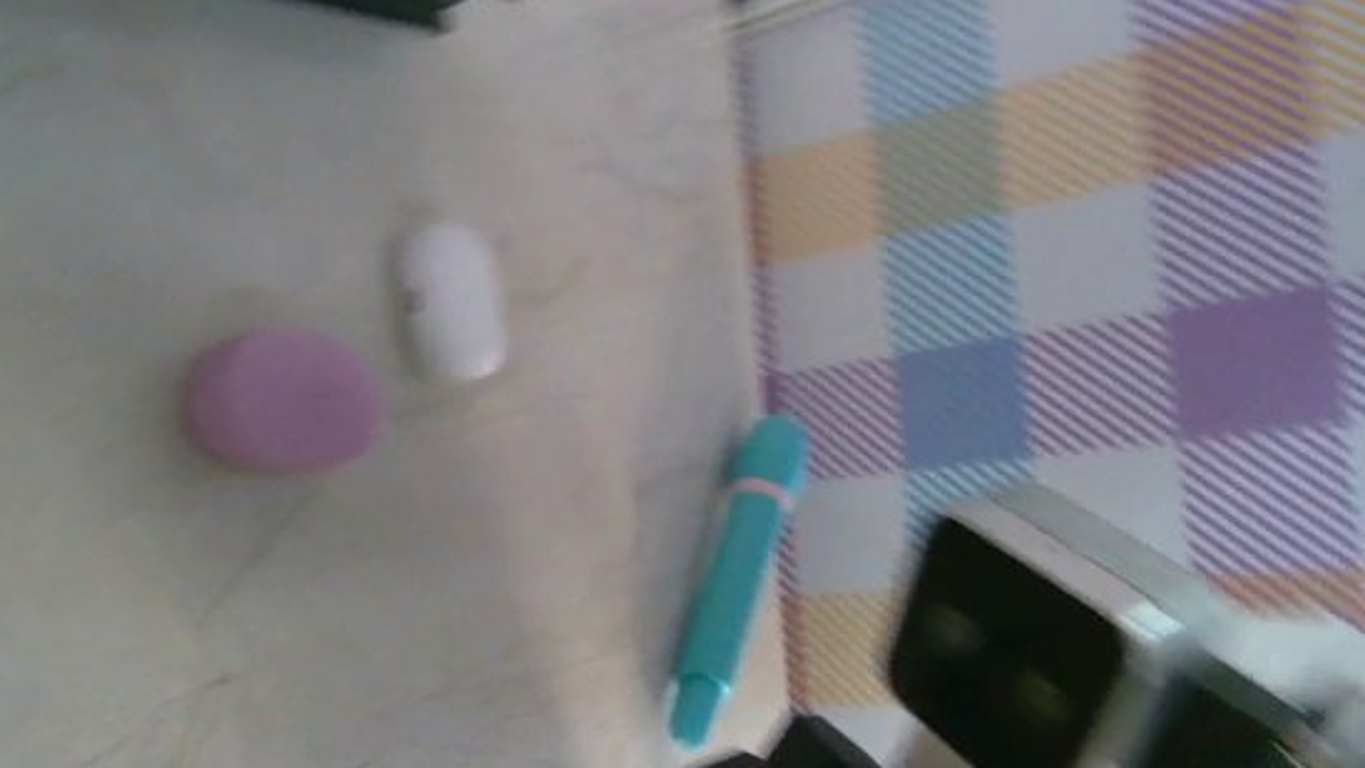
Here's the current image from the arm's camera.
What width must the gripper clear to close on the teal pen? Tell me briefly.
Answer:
The breadth of the teal pen is about 0.036 meters.
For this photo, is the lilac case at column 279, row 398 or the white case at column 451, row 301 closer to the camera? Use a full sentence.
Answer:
Between the lilac case at column 279, row 398 and the white case at column 451, row 301, the lens is nearest to the lilac case.
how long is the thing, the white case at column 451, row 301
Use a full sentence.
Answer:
The maximum extent of the white case at column 451, row 301 is roughly 0.062 meters.
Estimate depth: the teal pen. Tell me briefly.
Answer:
The depth of the teal pen is 0.563 meters.
